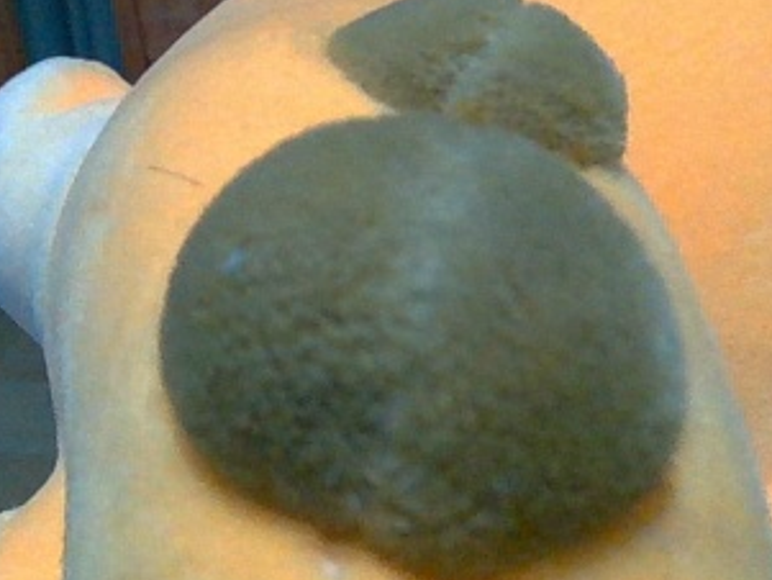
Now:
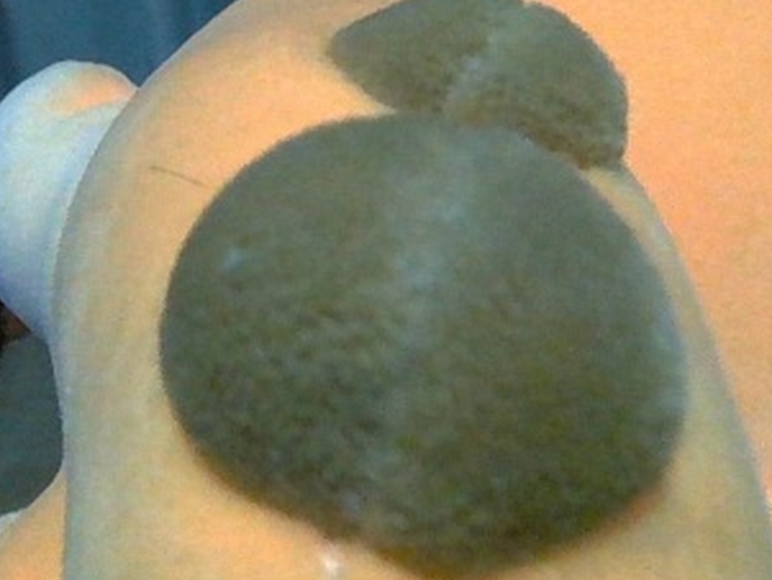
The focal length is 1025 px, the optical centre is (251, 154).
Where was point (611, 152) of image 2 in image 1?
on the gripper
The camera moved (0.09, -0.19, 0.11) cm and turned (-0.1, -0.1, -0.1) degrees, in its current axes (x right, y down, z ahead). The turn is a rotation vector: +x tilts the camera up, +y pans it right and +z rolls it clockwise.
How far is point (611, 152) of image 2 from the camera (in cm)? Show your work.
In image 1: it moves with the camera, so can't triangulate
Depth ≈ 7.9 cm
